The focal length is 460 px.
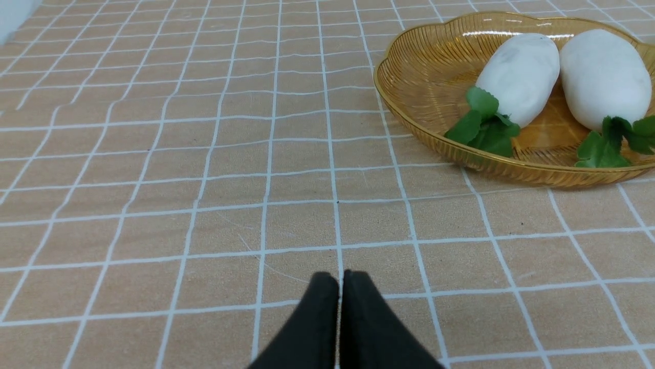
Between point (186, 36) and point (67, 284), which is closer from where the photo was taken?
point (67, 284)

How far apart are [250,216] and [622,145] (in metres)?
0.267

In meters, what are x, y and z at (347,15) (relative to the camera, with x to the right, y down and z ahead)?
(0.021, -0.215, 0.568)

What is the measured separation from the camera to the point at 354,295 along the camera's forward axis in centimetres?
10.0

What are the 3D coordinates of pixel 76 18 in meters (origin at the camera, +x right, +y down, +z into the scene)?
(-0.312, -0.212, 0.571)

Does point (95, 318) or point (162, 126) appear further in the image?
point (162, 126)

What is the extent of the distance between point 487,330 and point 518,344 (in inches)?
0.61

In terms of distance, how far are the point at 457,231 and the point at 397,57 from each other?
18.3cm

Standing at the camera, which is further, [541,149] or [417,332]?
[541,149]

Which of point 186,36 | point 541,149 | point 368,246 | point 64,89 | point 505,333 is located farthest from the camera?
point 186,36

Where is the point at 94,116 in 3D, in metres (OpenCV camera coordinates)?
(-0.204, -0.064, 0.403)

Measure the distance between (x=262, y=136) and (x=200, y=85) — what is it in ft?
0.359

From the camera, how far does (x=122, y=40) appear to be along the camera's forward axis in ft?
1.717

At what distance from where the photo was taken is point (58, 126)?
15.48 inches

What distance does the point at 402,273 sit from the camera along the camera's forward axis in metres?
0.270

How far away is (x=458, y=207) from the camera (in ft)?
1.018

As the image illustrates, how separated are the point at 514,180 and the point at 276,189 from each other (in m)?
0.169

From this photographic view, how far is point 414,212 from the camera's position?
30.7 centimetres

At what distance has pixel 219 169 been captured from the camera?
13.59 inches

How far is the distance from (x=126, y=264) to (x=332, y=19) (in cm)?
39.4

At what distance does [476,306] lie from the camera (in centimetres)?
25.3

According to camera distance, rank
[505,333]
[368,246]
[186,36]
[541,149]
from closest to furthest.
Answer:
1. [505,333]
2. [368,246]
3. [541,149]
4. [186,36]

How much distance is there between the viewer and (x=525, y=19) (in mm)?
432
